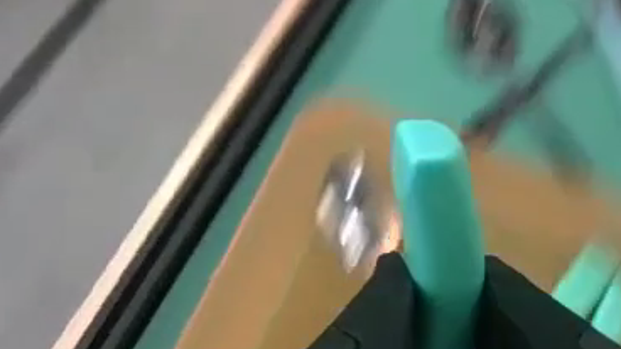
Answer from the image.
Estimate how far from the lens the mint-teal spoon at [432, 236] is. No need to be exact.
approx. 9 cm
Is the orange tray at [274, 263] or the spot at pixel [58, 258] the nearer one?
the orange tray at [274, 263]
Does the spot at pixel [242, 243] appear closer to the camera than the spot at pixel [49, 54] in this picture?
yes
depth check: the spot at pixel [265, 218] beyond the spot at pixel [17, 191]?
no
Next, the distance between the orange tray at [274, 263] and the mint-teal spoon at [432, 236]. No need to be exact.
approx. 20 cm
